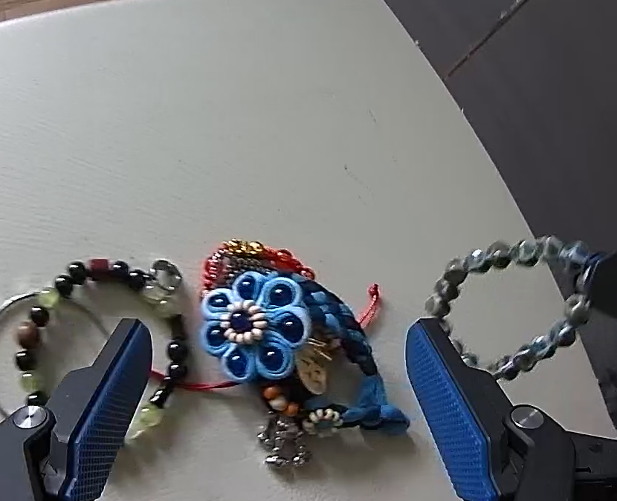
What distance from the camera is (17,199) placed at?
0.471 ft

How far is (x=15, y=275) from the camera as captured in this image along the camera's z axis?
0.447ft

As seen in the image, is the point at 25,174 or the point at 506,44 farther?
the point at 506,44

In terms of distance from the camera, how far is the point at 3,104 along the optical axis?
0.150m

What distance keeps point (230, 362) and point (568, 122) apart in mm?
549

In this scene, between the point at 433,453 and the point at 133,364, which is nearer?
the point at 133,364

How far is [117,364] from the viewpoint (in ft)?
0.306

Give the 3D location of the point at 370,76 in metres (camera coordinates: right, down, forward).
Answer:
(0.036, -0.096, 0.240)

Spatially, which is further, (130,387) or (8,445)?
(130,387)

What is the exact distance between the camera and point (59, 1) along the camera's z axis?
2.118 feet

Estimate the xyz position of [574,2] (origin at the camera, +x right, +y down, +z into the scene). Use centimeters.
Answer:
(33.3, -29.0, 43.0)

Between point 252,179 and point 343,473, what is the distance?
12.6 centimetres

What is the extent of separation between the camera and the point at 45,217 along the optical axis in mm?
147

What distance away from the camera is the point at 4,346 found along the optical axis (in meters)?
0.127

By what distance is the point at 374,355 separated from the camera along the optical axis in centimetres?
18.6

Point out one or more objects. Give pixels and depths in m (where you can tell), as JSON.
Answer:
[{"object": "dark bead bracelet", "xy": [177, 351]}, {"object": "grey bead bracelet", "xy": [510, 313]}, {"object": "table", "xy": [123, 150], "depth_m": 0.168}]

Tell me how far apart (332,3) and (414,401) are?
0.226 meters

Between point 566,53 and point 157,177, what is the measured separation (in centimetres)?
53.2
